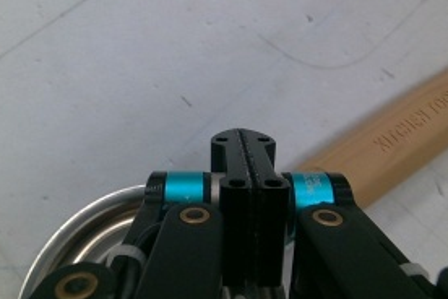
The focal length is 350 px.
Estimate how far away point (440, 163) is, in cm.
12.7
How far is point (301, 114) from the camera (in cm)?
13.2
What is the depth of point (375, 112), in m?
0.13
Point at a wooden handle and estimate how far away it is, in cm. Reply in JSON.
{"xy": [393, 143], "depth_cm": 11.2}
